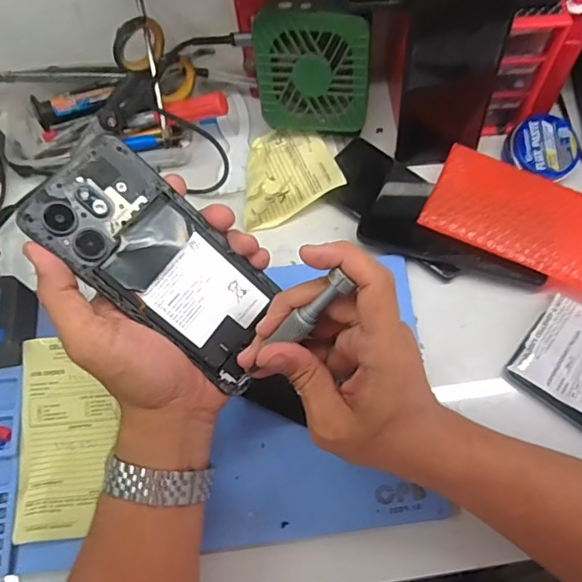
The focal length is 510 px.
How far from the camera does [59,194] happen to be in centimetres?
30.6

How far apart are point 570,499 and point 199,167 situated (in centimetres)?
42.1

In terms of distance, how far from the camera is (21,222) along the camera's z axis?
0.985 feet

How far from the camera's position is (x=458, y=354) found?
414mm

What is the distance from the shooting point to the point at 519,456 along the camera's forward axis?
0.303m

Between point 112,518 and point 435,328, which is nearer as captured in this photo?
point 112,518

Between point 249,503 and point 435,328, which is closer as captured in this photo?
point 249,503

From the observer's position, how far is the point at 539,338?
395 millimetres

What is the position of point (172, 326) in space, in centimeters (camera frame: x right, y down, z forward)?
(-7.2, 2.3, 32.2)

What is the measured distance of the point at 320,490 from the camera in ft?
1.205

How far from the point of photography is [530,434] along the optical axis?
38.4 cm

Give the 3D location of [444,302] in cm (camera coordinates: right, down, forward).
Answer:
(13.4, 1.0, 43.1)

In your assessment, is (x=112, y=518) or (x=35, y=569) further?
(x=35, y=569)

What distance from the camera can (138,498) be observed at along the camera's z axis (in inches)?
11.78

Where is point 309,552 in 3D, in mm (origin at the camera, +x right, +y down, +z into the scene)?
(14, 197, 366)

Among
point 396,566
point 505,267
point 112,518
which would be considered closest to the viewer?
point 112,518

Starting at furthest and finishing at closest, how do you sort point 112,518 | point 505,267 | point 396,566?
point 505,267 > point 396,566 > point 112,518

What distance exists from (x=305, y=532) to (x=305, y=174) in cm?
31.2

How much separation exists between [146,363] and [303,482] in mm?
156

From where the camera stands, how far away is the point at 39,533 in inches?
14.10

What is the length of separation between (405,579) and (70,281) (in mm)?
301

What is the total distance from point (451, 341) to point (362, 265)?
184 millimetres

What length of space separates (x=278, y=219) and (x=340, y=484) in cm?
24.0
